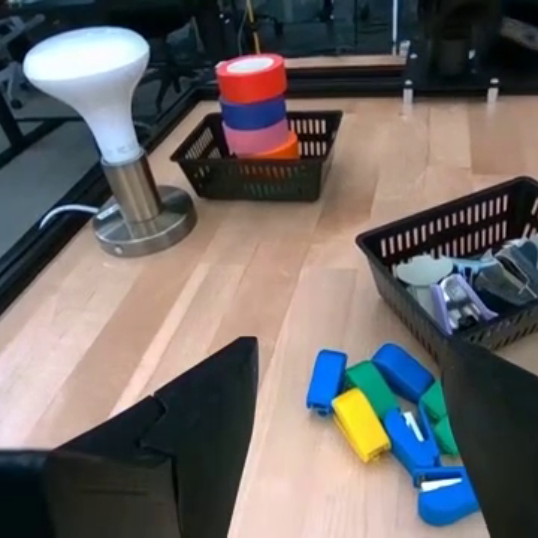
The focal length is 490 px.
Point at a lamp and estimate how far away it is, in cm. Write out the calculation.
Pixel: (84, 66)
Opposite edges: (73, 30), (168, 245)
Apparent size = √((168 − 73)² + (245 − 30)²) = 235 px
True size ≈ 18.6 cm
Distance from the camera = focal length × true size ÷ apparent size = 490 × 18.6 ÷ 235 = 38.8 cm
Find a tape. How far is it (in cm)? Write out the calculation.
Pixel: (250, 75)
Opposite edges: (218, 85), (284, 73)
Apparent size = √((284 − 218)² + (85 − 73)²) = 67 px
True size ≈ 6.0 cm
Distance from the camera = focal length × true size ÷ apparent size = 490 × 6.0 ÷ 67 = 43.9 cm
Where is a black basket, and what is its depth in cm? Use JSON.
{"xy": [227, 178], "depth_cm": 47.8}
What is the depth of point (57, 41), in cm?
36.6
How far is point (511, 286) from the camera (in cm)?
31.7
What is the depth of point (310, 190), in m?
0.47
